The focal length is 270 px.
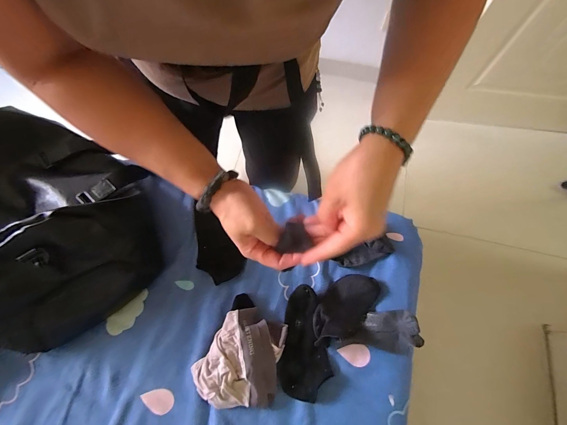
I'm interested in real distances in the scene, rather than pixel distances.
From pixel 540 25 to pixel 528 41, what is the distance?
56 millimetres

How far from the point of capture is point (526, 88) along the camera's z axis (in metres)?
1.234

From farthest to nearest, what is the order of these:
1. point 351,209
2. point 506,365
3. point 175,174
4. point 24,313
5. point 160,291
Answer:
point 506,365 > point 160,291 > point 24,313 > point 175,174 > point 351,209

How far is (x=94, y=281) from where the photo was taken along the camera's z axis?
50.5cm

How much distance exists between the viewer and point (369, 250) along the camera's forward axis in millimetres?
595

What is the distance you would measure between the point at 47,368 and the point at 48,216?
29.3 cm

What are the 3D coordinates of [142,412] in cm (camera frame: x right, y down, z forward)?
(-26.2, 37.0, 49.9)

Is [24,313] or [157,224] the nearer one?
[24,313]

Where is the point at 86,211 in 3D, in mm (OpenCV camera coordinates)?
(-375, -3, 512)

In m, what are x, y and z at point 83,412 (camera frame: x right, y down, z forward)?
(-0.363, 0.363, 0.489)

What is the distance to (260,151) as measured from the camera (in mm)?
667

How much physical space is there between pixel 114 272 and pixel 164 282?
0.102m

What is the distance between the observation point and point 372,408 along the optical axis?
51.3cm

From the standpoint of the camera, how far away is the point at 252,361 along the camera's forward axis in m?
0.497

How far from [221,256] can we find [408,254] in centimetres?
43.5

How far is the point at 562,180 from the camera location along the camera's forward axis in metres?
1.379

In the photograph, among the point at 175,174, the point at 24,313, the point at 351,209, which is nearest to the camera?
the point at 351,209

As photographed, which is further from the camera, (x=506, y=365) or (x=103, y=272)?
(x=506, y=365)

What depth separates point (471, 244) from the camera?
1.513m

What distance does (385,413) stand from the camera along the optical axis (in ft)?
1.662

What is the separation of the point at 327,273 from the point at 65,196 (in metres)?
0.564

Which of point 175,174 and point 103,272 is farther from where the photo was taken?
point 103,272

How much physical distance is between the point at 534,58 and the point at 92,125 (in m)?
1.596
